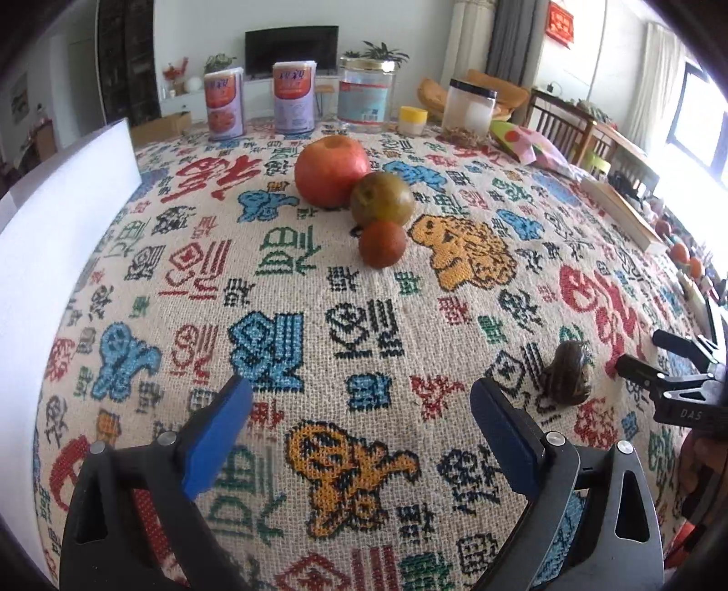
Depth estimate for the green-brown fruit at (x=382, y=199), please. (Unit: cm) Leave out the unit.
18.6
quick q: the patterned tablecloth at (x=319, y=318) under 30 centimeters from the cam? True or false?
True
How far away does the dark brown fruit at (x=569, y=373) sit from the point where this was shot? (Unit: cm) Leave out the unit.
11.9
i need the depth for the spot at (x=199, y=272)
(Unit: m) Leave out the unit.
0.175
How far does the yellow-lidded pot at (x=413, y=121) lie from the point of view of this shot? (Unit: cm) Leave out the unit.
37.8
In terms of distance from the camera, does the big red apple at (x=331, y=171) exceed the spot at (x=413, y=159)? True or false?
False
